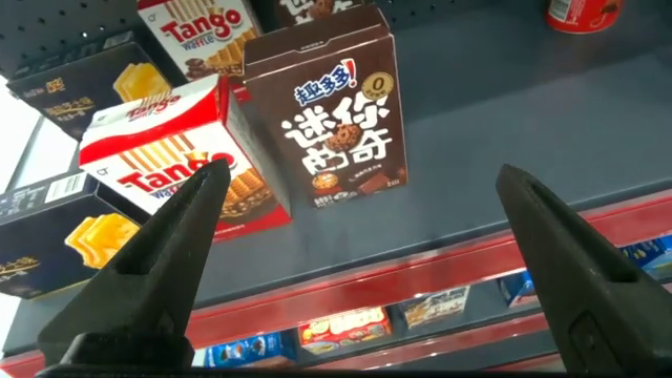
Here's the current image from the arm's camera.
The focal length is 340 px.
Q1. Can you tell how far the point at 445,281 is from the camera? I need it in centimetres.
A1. 28.4cm

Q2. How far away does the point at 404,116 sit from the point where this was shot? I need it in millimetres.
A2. 353mm

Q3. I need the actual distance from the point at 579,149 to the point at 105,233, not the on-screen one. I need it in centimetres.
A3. 40.0cm

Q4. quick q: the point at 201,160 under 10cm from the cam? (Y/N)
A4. N

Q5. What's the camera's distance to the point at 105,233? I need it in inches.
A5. 10.9in

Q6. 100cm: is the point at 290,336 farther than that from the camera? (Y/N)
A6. N

